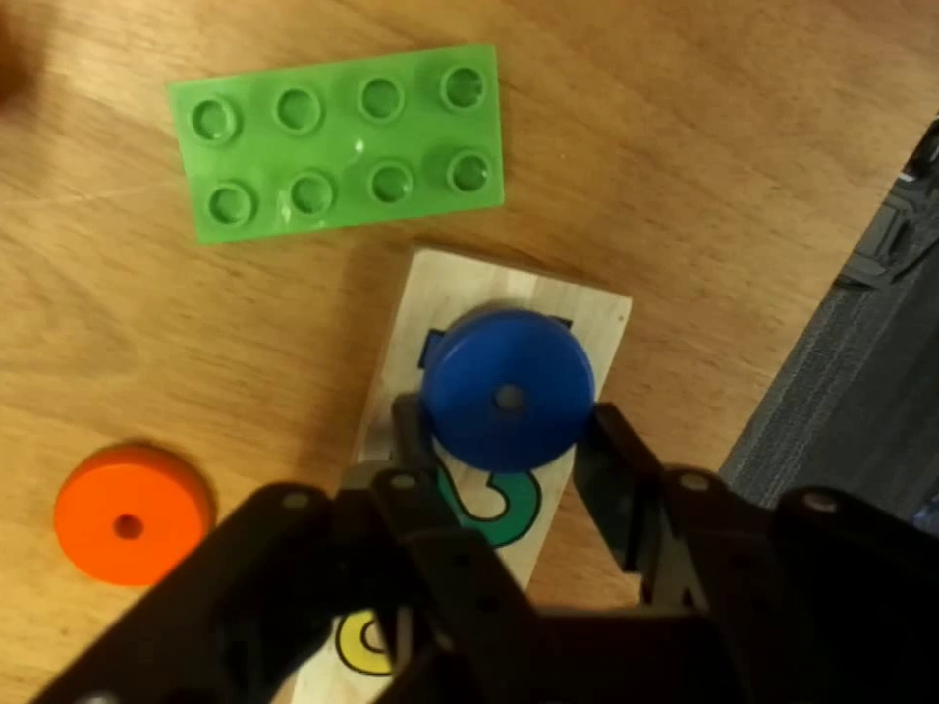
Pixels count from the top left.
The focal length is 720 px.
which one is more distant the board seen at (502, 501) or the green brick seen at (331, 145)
board
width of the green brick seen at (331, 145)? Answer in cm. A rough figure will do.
3
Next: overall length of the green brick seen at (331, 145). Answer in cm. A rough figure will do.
6
